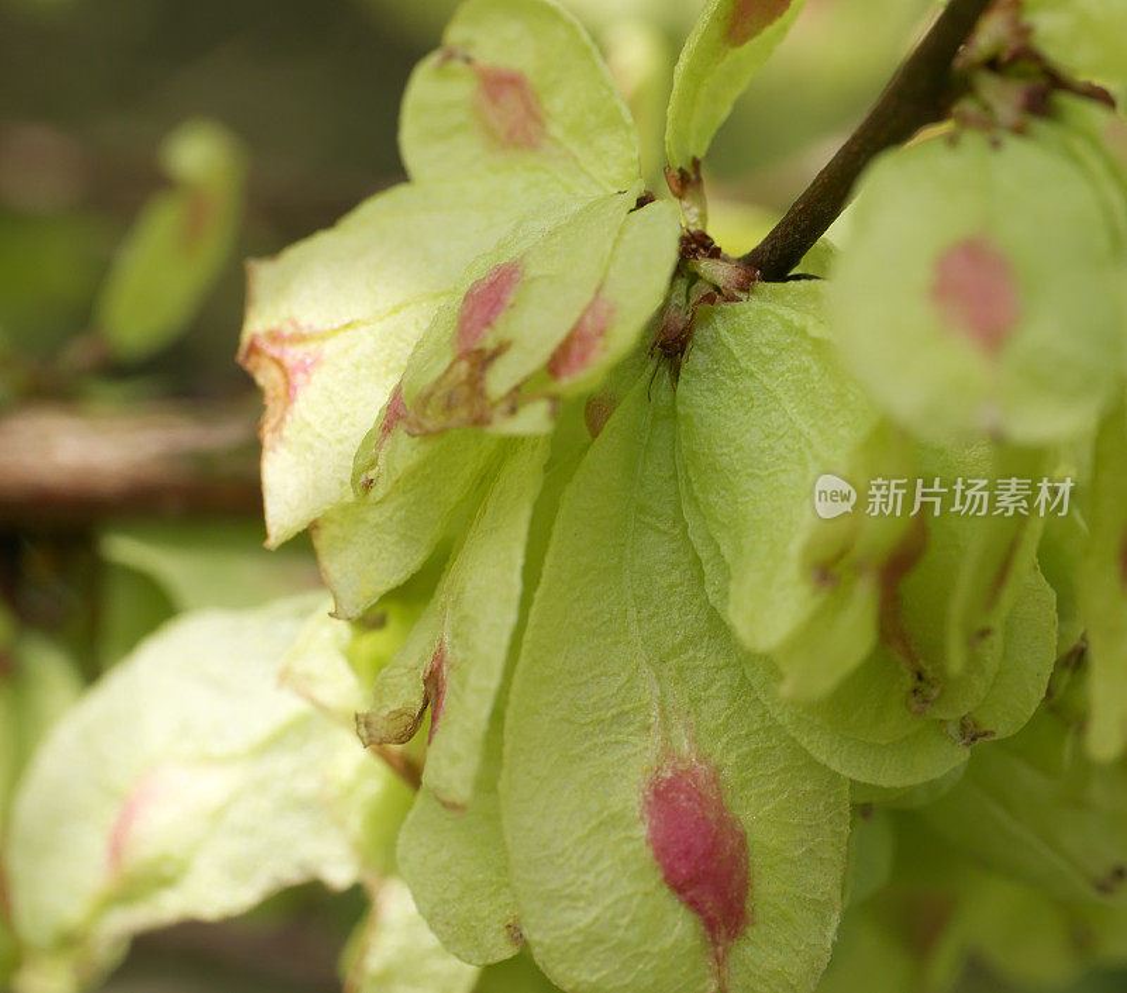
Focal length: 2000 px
What is the depth value of the green winged seed at pixel <765, 452> in centimeters? Answer: roughly 7.2 cm
Under 10 cm from the camera, the surface at <633, 378>? Answer yes or no. Answer: yes
I want to know how far the surface at <330, 419> is from the camera. Give it in centimeters. Answer: roughly 7.9 cm
How distant is the green winged seed at pixel <765, 452> from the surface at <919, 504> in centimeters? Answer: roughly 0.6 cm
